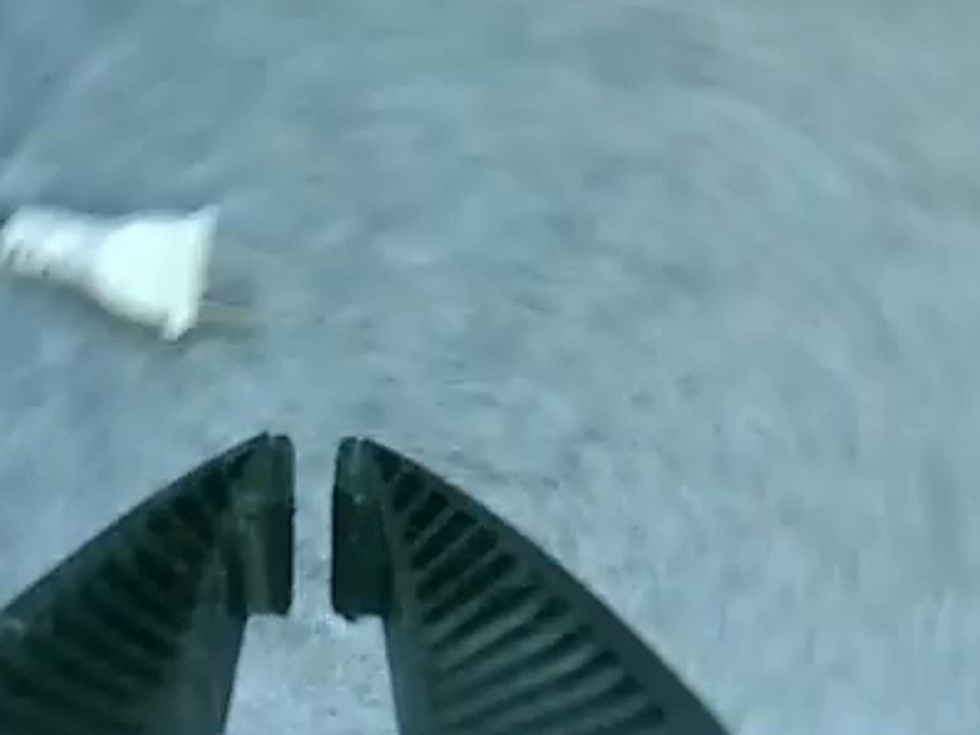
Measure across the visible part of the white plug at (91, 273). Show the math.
Real size ≈ 3.8 cm
Edges: (13, 273), (206, 273)
Apparent size = 206 − 13 = 193 px
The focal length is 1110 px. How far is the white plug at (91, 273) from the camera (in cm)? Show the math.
Depth = focal length × real size / apparent size = 1110 × 3.8 / 193 = 21.9 cm
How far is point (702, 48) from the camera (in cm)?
24.1
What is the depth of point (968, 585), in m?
0.261
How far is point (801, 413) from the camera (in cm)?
25.0
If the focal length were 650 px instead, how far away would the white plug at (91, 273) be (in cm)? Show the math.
Depth = focal length × real size / apparent size = 650 × 3.8 / 193 = 12.8 cm
